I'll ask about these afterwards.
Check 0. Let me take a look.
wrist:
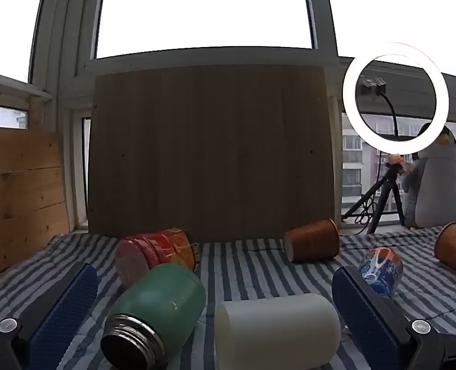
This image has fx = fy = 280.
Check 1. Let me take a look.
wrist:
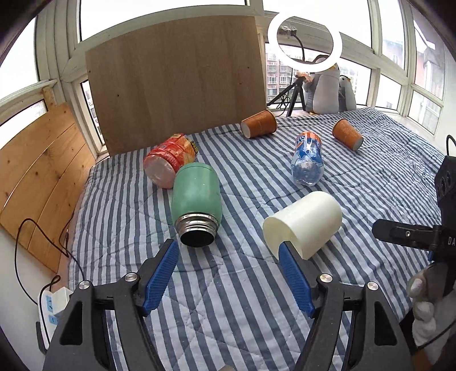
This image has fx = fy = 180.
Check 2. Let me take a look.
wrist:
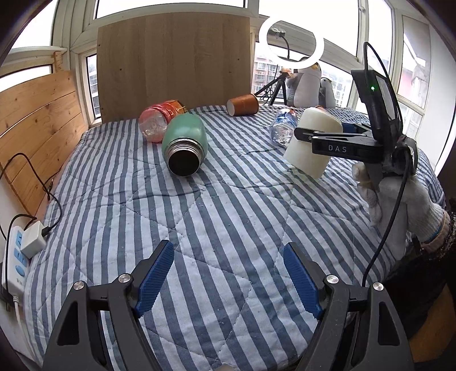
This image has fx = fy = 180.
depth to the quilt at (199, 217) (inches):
8.4
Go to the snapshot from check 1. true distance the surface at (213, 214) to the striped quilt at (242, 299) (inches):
4.7
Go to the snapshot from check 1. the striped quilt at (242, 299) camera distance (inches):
7.5
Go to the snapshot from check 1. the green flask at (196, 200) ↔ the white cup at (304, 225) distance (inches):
5.4
